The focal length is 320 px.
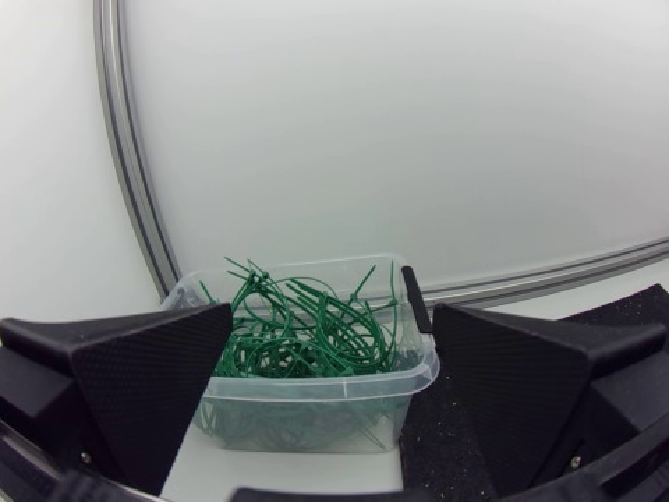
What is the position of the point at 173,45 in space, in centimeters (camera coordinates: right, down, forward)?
(-24.4, -30.4, 35.6)

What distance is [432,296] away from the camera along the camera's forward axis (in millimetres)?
511

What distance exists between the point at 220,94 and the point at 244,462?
49.5 cm

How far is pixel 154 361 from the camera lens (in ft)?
0.20

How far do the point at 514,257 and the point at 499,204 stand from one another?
0.380 ft

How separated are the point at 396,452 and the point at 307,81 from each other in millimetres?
487

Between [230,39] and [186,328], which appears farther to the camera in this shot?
[230,39]

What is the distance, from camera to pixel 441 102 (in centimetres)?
39.9

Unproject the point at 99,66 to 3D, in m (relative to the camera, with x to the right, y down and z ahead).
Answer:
(-0.356, -0.270, 0.316)

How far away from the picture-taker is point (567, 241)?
0.50 meters

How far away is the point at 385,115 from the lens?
411mm

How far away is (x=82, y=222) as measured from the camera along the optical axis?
33.0 centimetres

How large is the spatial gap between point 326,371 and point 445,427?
0.17m

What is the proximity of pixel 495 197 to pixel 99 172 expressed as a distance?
2.025ft

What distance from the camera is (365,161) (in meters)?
0.44

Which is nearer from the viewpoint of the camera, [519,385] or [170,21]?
[519,385]

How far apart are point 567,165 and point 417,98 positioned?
303mm

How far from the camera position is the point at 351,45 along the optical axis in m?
0.36

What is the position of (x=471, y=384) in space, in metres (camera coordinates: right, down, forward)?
(0.036, 0.036, 0.074)

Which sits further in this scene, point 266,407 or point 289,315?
point 289,315

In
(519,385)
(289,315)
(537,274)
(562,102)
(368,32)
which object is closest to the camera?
(519,385)

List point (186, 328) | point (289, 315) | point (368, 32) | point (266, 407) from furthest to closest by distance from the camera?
point (368, 32) > point (289, 315) > point (266, 407) > point (186, 328)

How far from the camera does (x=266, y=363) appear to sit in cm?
30.1
